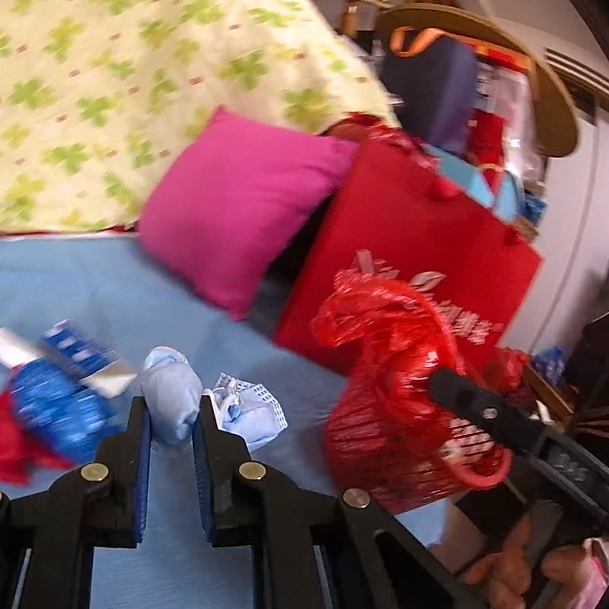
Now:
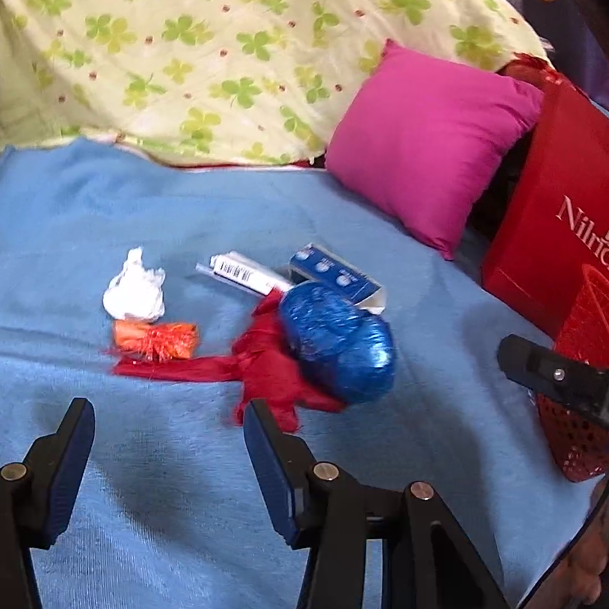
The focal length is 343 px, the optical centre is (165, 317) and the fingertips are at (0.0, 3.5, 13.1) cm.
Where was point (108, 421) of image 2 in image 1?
out of view
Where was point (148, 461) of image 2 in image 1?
out of view
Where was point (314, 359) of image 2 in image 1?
[31, 427]
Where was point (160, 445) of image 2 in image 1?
out of view
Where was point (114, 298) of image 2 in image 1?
out of view
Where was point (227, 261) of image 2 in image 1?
out of view
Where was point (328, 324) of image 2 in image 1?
[45, 398]
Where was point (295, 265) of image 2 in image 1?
[42, 343]
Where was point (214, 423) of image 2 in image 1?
out of view
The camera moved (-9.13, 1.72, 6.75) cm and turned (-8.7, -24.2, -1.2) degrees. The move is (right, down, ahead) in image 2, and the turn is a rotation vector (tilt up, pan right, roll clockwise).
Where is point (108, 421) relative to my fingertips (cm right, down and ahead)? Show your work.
Same point in image 1: out of view, so can't triangulate
Depth ≈ 24.3 cm
Right of the camera ≈ -4.2 cm
Down from the camera ≈ 7.7 cm
Offset = (right, down, depth) − fingertips = (-4.2, 7.7, 24.3) − (0.0, 3.5, 13.1) = (-4.2, 4.2, 11.2) cm
Between the fingers? no
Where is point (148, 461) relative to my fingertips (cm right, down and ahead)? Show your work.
Same point in image 1: out of view, so can't triangulate
Depth ≈ 21.7 cm
Right of the camera ≈ -1.1 cm
Down from the camera ≈ 9.7 cm
Offset = (right, down, depth) − fingertips = (-1.1, 9.7, 21.7) − (0.0, 3.5, 13.1) = (-1.1, 6.2, 8.6) cm
Between the fingers? no
